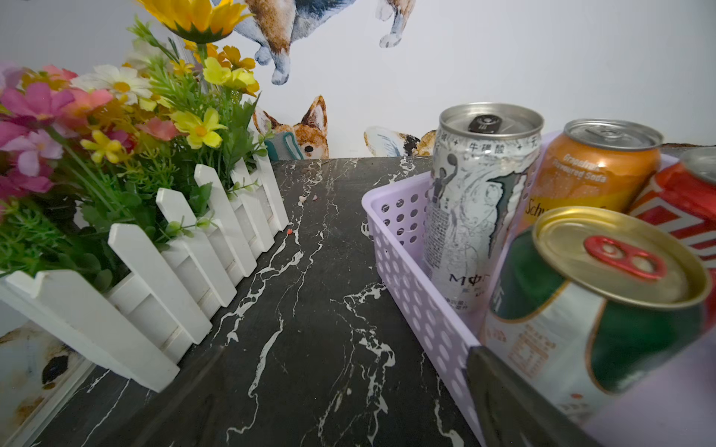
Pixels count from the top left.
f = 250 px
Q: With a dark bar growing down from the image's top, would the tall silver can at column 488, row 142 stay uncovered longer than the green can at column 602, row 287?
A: No
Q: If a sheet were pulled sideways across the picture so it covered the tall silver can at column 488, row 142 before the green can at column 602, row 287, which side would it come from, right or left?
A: Left
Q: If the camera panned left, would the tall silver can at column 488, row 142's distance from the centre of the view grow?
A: Yes
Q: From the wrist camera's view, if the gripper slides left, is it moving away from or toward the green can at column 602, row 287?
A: Away from
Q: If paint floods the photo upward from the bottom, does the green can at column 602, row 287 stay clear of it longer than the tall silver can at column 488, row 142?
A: No
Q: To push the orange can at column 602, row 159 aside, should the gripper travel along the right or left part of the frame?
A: Right
